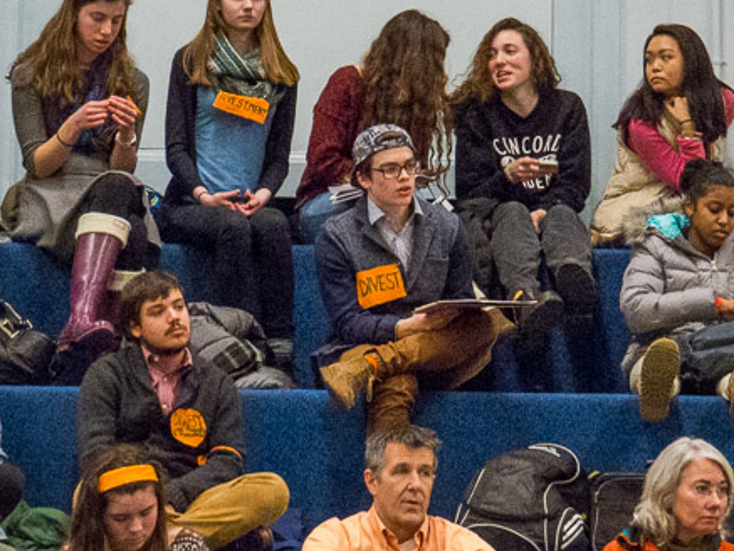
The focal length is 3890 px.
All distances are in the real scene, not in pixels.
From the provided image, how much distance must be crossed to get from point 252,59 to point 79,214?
0.70 m

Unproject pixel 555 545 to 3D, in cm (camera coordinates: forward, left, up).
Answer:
(868, -42, -60)

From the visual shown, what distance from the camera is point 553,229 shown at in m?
10.2

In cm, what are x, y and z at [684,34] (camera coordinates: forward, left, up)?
(1088, -89, 67)

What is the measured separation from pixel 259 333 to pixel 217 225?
16.2 inches

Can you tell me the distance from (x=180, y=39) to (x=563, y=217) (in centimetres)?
235

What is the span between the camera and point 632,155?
11015mm

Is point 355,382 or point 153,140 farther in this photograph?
point 153,140

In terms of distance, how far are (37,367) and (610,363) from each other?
5.37 feet

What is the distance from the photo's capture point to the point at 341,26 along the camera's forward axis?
12291 millimetres

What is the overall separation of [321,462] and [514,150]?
1.72 meters

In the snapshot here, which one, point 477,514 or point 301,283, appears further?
point 301,283

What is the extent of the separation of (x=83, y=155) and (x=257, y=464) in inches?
59.3

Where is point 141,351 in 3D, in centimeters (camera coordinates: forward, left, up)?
(886, 51, -17)

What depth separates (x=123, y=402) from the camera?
867 centimetres

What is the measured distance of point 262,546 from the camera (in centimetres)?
848

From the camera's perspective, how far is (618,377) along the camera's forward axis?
410 inches

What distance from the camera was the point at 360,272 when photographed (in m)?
9.41

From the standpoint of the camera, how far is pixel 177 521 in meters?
8.08

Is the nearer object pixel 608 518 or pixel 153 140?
pixel 608 518

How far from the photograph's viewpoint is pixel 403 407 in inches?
360
